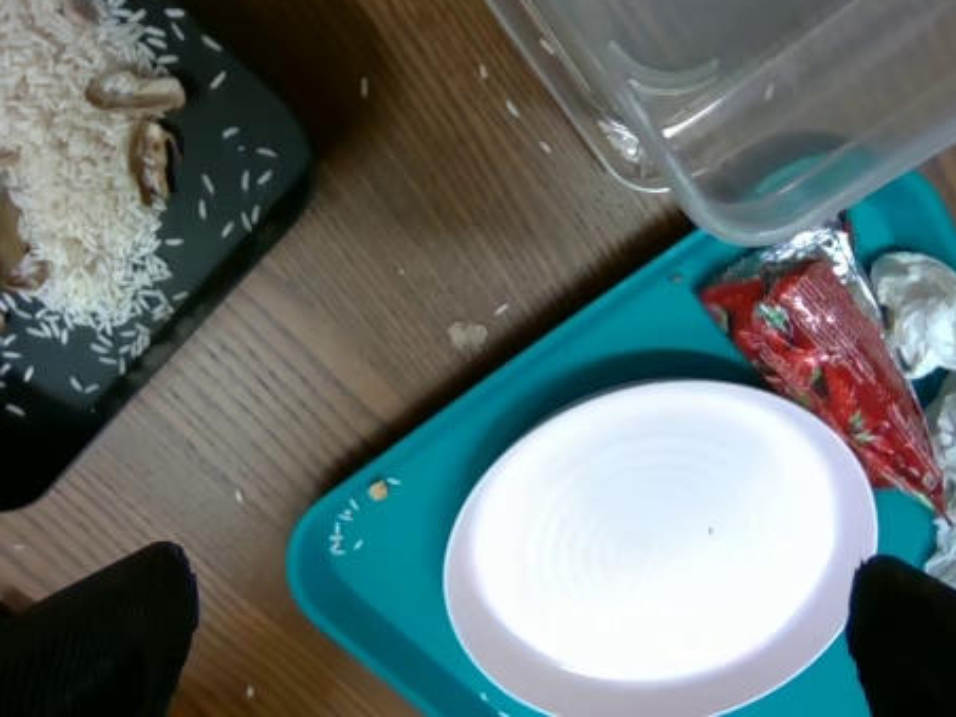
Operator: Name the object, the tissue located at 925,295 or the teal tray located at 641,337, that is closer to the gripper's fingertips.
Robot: the teal tray
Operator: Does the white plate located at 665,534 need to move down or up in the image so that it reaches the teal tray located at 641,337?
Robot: up
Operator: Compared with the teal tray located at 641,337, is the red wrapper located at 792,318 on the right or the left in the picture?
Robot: right
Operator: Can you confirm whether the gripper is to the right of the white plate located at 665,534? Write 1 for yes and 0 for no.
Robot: 0
